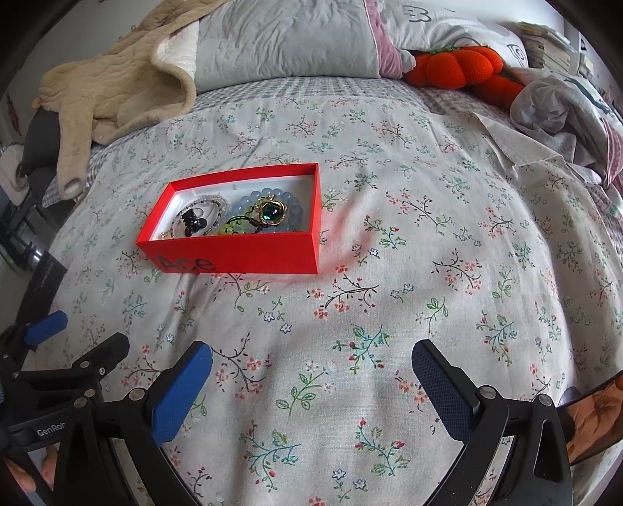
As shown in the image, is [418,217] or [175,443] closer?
[175,443]

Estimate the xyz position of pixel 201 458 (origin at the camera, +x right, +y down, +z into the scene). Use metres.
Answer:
(-0.086, 0.143, 0.131)

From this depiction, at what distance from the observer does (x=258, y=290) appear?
8.21 inches

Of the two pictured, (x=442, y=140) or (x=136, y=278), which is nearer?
(x=136, y=278)

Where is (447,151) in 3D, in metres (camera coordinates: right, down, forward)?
(0.231, -0.211, 0.327)

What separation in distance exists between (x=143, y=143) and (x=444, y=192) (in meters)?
0.649

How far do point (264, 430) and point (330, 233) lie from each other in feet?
0.625

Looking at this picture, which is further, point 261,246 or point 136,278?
point 136,278

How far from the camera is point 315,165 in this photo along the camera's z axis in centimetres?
21.2

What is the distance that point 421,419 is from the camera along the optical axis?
14.1 centimetres

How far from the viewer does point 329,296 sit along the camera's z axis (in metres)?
0.204

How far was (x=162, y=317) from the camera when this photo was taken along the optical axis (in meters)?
0.213

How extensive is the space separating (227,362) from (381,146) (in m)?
0.371

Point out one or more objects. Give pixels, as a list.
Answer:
- orange plush (463, 66)

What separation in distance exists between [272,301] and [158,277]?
149 mm

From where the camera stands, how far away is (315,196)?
0.190 m

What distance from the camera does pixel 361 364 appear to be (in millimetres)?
173

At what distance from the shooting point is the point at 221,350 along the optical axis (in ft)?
0.602
